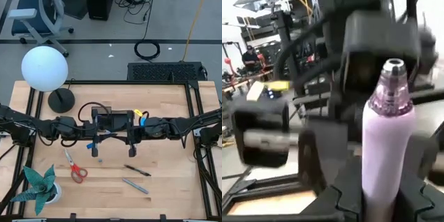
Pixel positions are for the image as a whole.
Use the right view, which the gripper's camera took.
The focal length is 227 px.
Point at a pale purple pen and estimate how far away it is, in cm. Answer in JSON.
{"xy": [387, 143], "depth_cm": 6.0}
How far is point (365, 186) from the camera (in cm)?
7.2
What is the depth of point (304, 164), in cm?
15.9
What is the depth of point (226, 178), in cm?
261.4
